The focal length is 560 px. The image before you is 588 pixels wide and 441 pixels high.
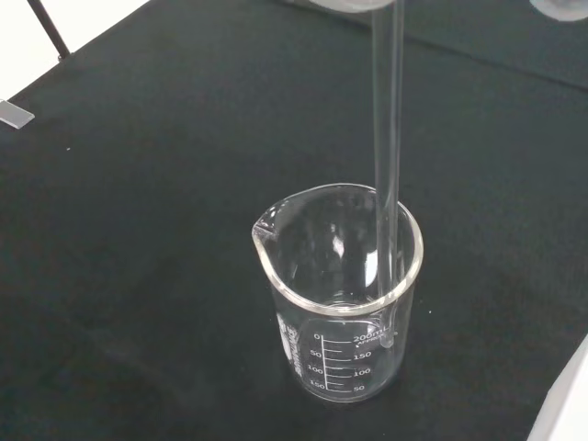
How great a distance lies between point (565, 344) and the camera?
297 mm

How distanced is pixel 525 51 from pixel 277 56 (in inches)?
8.06

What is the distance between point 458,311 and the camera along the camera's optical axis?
31.5 centimetres

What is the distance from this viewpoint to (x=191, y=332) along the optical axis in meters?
0.320

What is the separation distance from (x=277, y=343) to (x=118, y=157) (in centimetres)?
19.9

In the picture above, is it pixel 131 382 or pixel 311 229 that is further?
pixel 131 382

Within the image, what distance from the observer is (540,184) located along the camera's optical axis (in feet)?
1.211

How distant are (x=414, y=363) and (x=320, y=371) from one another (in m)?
0.064

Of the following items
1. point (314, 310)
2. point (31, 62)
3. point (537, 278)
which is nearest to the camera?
point (314, 310)

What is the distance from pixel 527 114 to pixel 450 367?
0.214 metres

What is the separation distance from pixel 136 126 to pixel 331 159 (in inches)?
6.22

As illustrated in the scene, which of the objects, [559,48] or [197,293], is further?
[559,48]

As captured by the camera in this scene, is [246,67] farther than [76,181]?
Yes

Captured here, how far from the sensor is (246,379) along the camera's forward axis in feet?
0.979

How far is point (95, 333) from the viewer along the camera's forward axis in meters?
0.324

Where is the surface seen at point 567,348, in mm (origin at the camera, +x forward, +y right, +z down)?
(296, 141, 67)

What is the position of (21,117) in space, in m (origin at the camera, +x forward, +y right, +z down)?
(0.459, -0.223, -0.085)

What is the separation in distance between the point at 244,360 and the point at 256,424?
36 millimetres

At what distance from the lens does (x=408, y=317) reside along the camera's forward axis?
0.829 feet

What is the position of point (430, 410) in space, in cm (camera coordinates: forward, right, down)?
(28.1, 6.6, 9.4)

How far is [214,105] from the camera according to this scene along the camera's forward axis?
17.67 inches

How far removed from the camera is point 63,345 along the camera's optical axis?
320 mm

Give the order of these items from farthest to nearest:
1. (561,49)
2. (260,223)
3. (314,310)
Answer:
(561,49), (260,223), (314,310)
